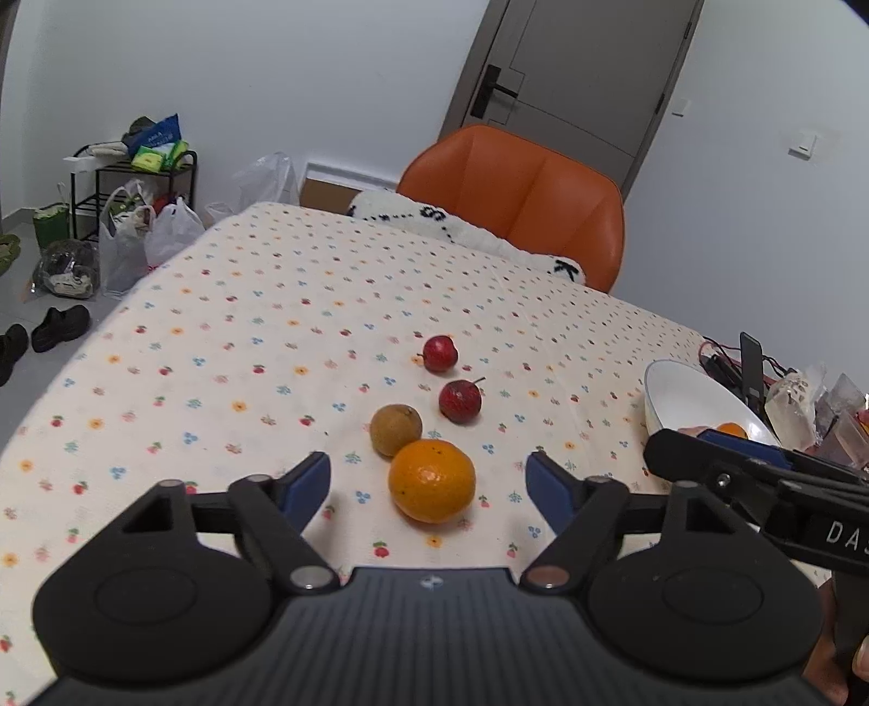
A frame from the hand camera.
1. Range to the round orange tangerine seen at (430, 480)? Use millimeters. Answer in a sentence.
The round orange tangerine seen at (430, 480) has a depth from the camera of 164 mm.
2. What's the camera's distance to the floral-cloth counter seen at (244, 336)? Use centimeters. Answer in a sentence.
The depth of the floral-cloth counter seen at (244, 336) is 23.8 cm.
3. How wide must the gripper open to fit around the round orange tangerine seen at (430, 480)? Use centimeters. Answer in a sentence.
The round orange tangerine seen at (430, 480) is roughly 3.8 cm across.
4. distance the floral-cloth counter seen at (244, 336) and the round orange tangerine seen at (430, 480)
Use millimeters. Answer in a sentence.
The straight-line distance between the floral-cloth counter seen at (244, 336) and the round orange tangerine seen at (430, 480) is 155 mm.
